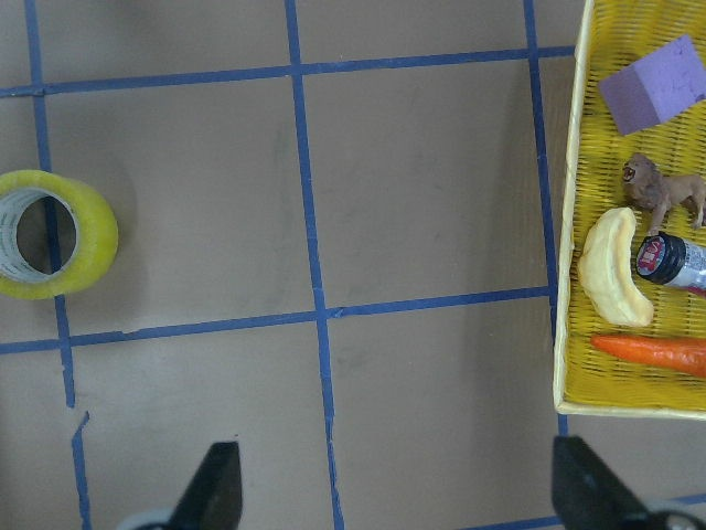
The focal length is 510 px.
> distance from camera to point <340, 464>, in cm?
51.0 cm
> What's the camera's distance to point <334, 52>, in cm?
49.6 cm
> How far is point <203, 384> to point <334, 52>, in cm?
34.7 cm
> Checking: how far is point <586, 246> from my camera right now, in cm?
48.2 cm
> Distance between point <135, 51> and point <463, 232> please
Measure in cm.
36.0 cm
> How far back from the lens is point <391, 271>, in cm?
50.7 cm
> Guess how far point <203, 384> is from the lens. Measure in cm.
49.8 cm
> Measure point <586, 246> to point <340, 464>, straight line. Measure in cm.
31.8 cm
